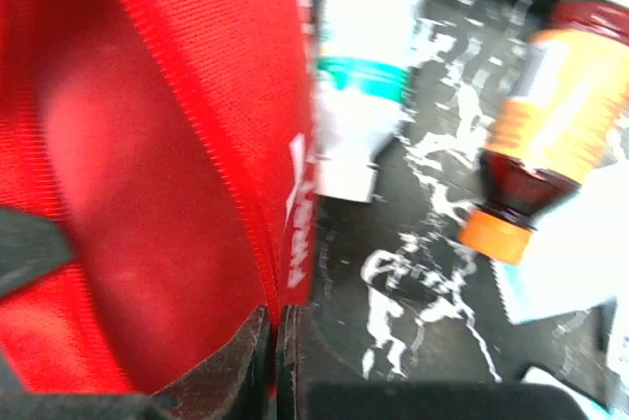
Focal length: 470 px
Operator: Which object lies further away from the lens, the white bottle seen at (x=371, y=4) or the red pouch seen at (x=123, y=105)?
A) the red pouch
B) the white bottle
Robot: B
